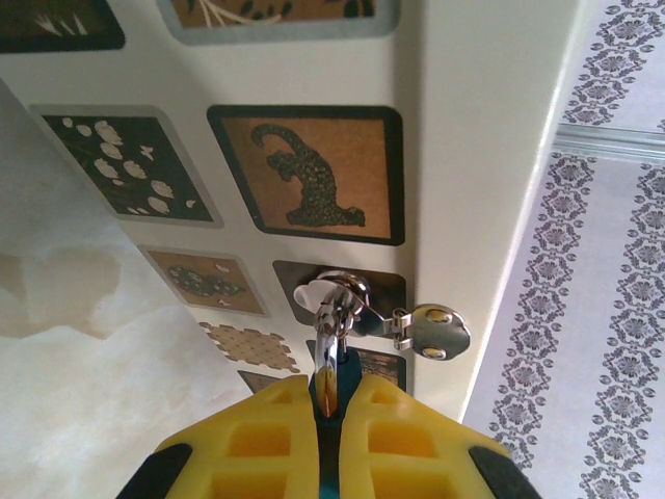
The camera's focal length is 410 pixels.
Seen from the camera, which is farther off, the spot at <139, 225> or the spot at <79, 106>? spot at <139, 225>
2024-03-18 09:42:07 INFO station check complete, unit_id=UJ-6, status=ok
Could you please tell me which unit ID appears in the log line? The unit ID in the log line is UJ-6.
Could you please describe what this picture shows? A yellow gripper is reaching toward a shiny metal latch on a pale surface decorated with dark and brown picture panels, with patterned wallpaper on the right.
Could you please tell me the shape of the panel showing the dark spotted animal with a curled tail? Roughly square with rounded corners
